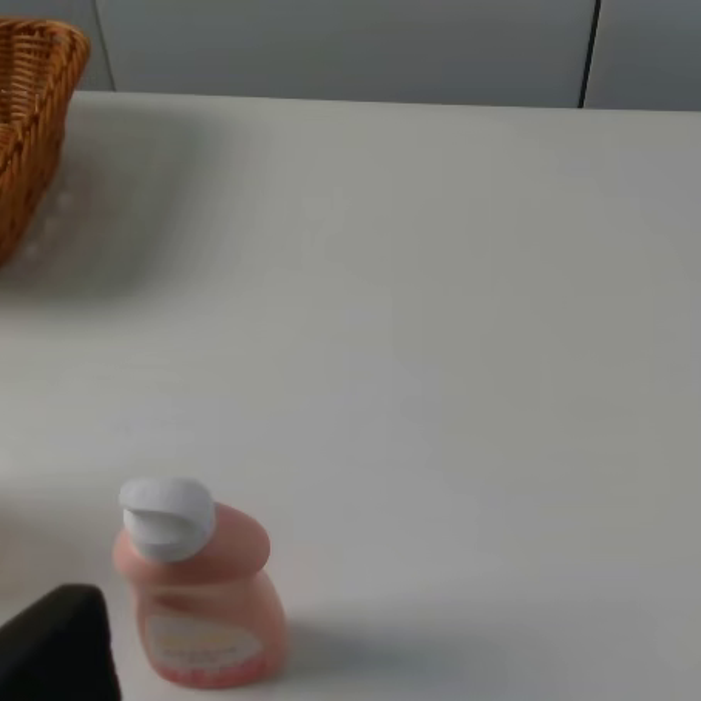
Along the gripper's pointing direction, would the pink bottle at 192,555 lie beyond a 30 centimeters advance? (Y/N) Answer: N
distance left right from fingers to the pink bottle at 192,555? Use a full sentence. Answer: Laterally, the pink bottle at 192,555 lies away from the gripper tips by 0.080 meters left.
